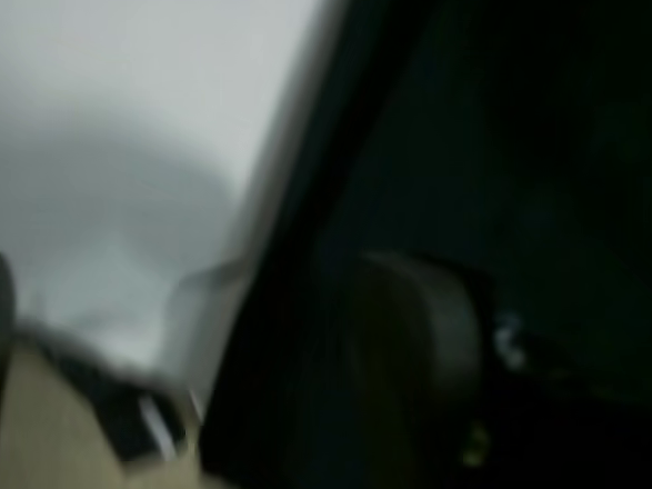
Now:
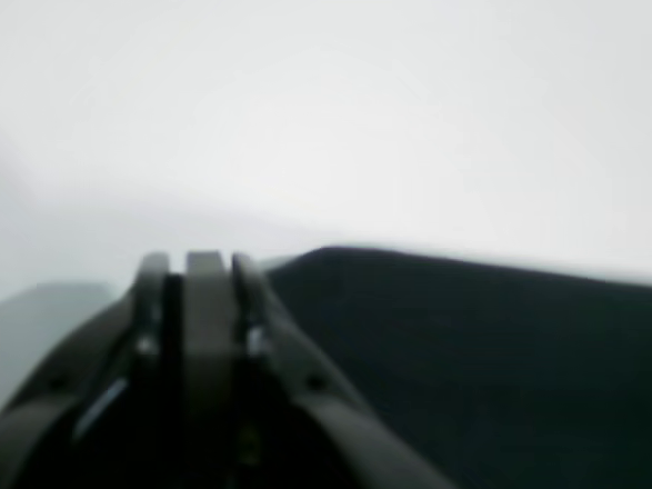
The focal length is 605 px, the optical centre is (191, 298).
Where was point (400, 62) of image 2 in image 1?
out of view
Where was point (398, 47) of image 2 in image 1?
out of view
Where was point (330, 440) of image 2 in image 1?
on the gripper
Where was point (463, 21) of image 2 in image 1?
out of view
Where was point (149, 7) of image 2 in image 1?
out of view
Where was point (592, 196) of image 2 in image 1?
out of view
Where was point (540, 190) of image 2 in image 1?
out of view
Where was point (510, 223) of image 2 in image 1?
out of view
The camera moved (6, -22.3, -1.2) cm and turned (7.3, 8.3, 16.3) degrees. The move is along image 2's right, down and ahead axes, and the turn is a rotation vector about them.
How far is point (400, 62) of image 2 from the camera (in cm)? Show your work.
Same point in image 1: out of view, so can't triangulate
Depth ≈ 18.1 cm
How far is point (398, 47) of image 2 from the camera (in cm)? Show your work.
Same point in image 1: out of view, so can't triangulate
Depth ≈ 18.1 cm
